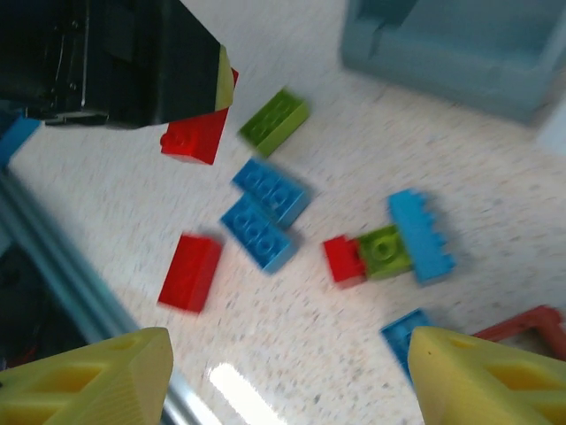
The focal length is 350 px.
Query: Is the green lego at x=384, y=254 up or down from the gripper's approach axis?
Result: In gripper coordinates, pointing straight at the green lego at x=384, y=254 requires the gripper to move down.
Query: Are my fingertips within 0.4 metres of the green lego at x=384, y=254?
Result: yep
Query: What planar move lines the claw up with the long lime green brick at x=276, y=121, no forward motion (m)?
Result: Go 0.010 metres to the left and 0.009 metres up.
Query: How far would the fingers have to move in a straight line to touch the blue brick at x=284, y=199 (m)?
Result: approx 0.195 metres
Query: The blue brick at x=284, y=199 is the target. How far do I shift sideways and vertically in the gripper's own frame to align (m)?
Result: In gripper coordinates, pointing the fingers straight at the blue brick at x=284, y=199 calls for a shift of 0.002 metres to the left and 0.041 metres down.
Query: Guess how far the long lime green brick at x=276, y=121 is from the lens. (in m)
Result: Approximately 0.317 metres.
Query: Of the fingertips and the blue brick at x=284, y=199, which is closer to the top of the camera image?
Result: The blue brick at x=284, y=199 is nearer the top of the camera image than the fingertips.
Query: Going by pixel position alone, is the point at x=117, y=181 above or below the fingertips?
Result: The point at x=117, y=181 appears above the fingertips in the picture.
